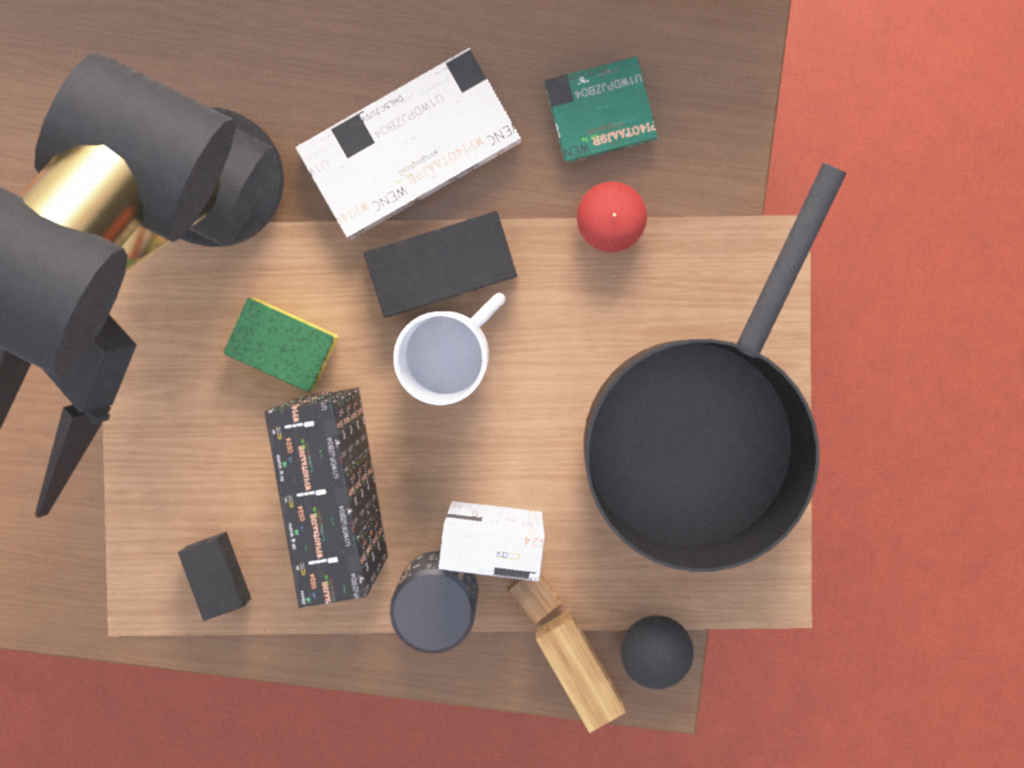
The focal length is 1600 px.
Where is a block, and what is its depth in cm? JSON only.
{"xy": [214, 576], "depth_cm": 144.5}
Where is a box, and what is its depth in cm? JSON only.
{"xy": [440, 264], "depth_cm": 143.1}
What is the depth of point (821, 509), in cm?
209.7
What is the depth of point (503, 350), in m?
1.479
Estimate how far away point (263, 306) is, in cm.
144.0
